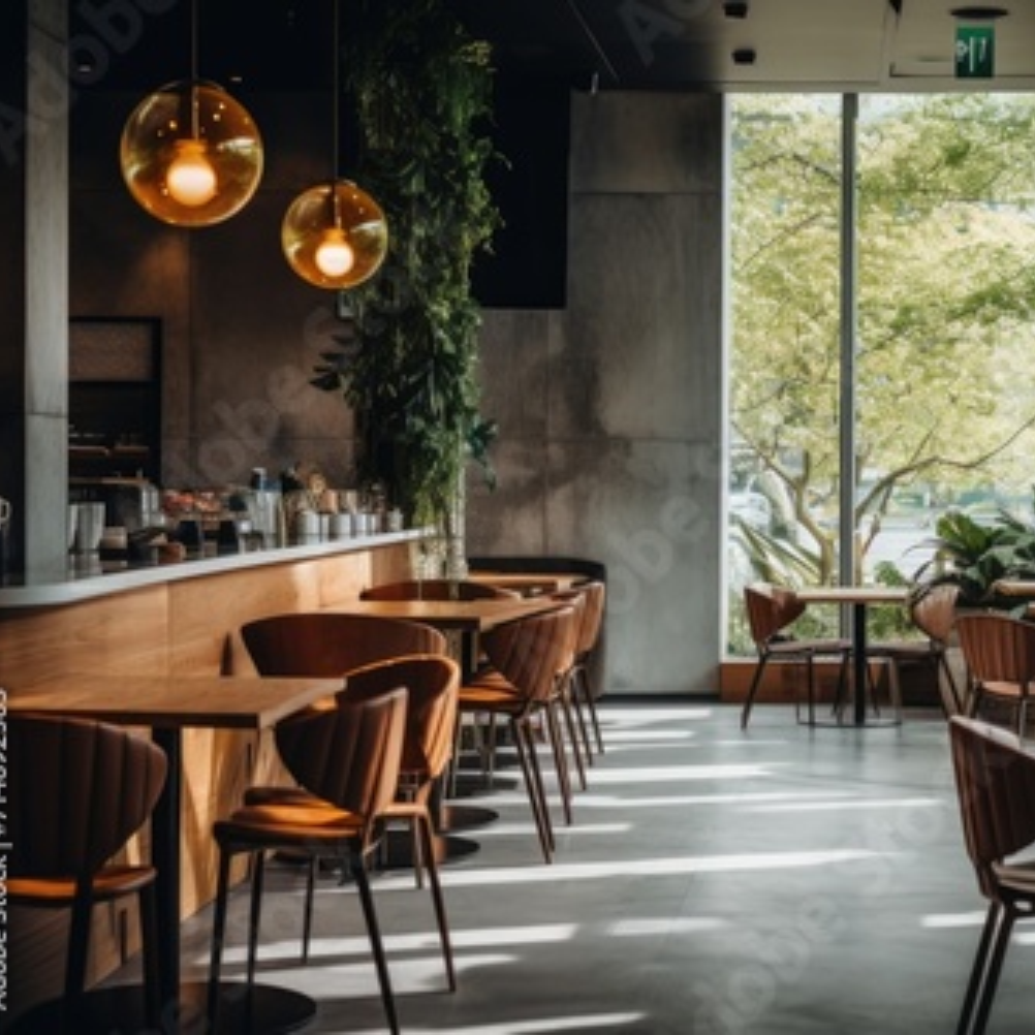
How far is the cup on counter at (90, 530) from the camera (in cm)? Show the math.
Opposite edges: (87, 501), (87, 553)
True size ≈ 17.0 cm
Size in pixels = 553 − 501 = 52 px
Focal length ≈ 1870 px
Depth = focal length × true size ÷ size in pixels = 1870 × 17.0 ÷ 52 = 611.3 cm
